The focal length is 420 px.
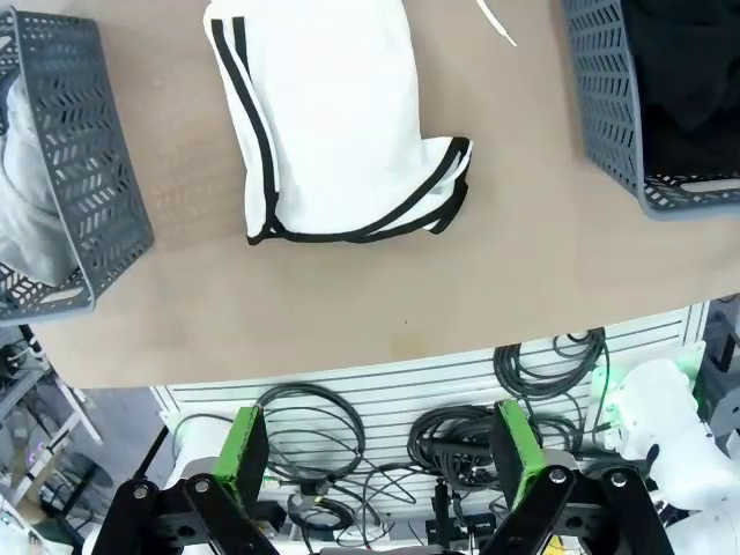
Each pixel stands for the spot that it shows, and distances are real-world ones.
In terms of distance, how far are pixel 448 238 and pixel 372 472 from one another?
562 millimetres

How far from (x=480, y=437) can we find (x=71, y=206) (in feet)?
2.251

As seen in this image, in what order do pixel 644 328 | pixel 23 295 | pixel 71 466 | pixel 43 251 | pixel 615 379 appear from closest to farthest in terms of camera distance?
pixel 43 251, pixel 23 295, pixel 644 328, pixel 615 379, pixel 71 466

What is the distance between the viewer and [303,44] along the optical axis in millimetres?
301

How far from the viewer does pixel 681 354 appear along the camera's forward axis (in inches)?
22.84

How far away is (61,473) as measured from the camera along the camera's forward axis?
225.9 cm

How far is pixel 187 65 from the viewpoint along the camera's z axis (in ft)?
1.108

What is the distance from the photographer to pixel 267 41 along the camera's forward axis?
11.84 inches

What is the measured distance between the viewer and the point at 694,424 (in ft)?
1.516

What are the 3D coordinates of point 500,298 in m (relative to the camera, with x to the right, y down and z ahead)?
(0.135, 0.021, 0.418)

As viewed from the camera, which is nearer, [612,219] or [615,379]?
[612,219]

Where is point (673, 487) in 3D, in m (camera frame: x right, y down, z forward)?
(0.428, 0.294, 0.422)

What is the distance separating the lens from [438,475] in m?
0.721

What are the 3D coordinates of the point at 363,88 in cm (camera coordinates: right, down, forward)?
(-0.5, -15.5, 31.7)

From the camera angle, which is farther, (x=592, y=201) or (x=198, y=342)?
(x=198, y=342)

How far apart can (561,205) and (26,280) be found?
63.7cm

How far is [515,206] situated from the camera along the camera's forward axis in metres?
0.373

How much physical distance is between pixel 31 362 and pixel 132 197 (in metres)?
2.149

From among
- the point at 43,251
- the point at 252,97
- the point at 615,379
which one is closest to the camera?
the point at 252,97

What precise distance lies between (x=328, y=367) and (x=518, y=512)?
0.410 m

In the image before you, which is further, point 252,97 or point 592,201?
point 592,201

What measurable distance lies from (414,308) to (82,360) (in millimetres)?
513

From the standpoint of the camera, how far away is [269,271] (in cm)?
42.9
